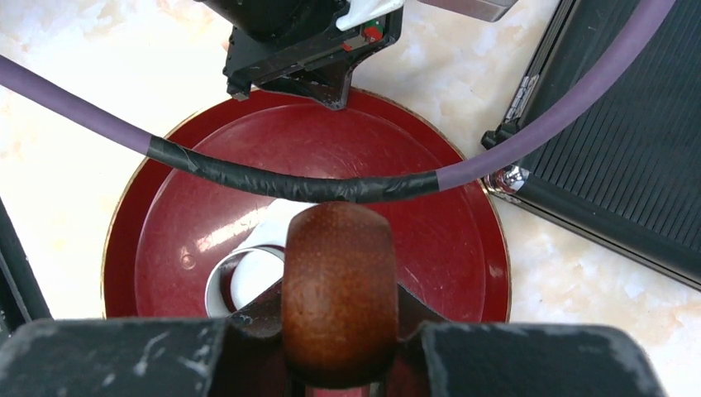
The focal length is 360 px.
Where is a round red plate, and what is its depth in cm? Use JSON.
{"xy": [183, 221], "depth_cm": 28.6}
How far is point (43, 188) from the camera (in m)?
0.292
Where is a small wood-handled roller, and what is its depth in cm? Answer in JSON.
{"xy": [339, 280], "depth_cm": 6.2}
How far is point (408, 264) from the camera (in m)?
0.282
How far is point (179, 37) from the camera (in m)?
0.287
